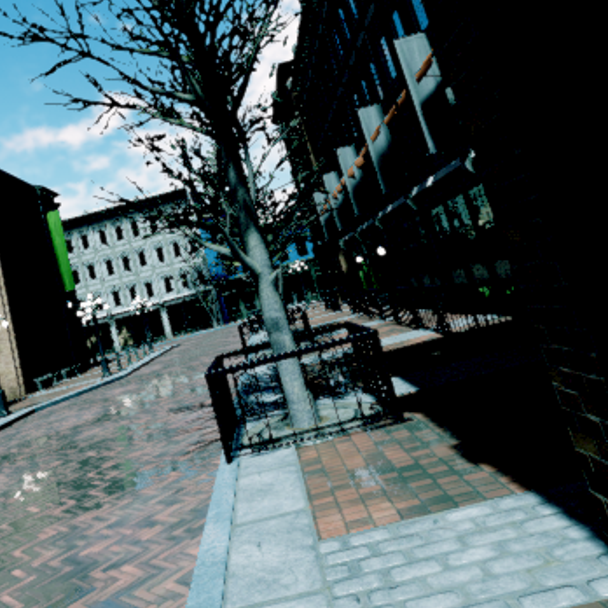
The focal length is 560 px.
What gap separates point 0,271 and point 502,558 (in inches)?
1061

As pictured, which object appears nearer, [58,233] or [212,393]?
[212,393]

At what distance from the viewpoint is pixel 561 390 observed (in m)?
3.32

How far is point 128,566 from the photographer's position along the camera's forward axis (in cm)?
485

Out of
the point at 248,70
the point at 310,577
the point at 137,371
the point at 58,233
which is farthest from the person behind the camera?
the point at 58,233

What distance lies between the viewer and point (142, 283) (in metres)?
51.3

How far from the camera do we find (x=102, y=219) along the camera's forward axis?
50724mm

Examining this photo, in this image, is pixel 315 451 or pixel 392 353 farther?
pixel 392 353

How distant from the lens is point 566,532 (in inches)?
148

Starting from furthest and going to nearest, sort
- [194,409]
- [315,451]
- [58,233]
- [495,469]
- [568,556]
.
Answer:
[58,233] → [194,409] → [315,451] → [495,469] → [568,556]

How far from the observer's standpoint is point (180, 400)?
1320 cm

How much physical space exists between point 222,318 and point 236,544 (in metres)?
48.1

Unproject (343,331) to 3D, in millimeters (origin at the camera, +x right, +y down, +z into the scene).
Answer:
(1122, 749, 18616)

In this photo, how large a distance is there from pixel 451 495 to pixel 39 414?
52.6ft

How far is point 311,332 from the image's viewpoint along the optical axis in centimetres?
862

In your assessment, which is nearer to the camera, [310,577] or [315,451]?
[310,577]

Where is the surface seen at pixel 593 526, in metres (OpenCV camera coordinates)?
(1.60, 1.22, 3.75)

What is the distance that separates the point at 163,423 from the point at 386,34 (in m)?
12.6

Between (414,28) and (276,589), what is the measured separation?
567 inches

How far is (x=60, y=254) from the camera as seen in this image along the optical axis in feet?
107

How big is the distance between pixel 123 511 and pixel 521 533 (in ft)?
13.7

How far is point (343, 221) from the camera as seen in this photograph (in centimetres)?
2806

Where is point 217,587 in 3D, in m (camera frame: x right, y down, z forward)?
(-0.59, 1.79, 3.87)
